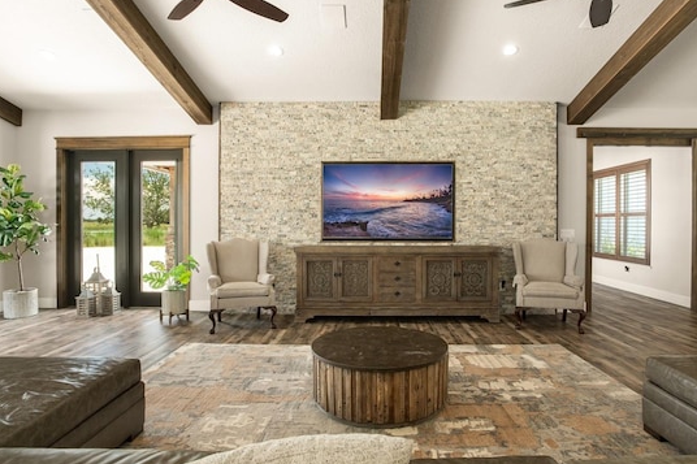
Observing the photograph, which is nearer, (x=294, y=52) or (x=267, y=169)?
(x=294, y=52)

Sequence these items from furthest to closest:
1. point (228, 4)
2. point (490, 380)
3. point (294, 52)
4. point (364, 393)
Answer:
point (294, 52) > point (228, 4) > point (490, 380) > point (364, 393)

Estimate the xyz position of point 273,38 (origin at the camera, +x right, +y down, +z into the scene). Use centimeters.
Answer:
(-78, -204, 423)

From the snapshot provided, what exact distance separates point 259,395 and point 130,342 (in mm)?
2099

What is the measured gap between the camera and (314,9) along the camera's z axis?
150 inches

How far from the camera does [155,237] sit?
19.4 feet

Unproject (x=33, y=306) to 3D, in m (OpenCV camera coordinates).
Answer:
(-4.08, 0.96, 5.41)

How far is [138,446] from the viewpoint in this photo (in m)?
2.15

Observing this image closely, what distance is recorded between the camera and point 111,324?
193 inches

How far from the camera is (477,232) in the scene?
538 centimetres

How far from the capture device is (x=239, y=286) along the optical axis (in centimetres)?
472

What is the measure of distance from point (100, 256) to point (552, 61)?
21.3 ft

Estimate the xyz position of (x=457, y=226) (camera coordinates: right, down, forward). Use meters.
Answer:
(1.48, -0.07, 5.39)

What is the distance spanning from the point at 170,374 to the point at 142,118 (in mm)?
4037

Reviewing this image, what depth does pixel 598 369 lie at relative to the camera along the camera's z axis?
124 inches

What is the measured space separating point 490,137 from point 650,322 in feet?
9.96

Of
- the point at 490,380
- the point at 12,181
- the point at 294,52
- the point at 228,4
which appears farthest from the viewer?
the point at 12,181

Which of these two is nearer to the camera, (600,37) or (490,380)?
(490,380)

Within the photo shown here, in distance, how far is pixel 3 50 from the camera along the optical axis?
180 inches

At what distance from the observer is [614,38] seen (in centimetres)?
408

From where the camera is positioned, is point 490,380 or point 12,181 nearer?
point 490,380

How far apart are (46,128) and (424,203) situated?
5.45 m

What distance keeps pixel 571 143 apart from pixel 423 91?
2220 millimetres
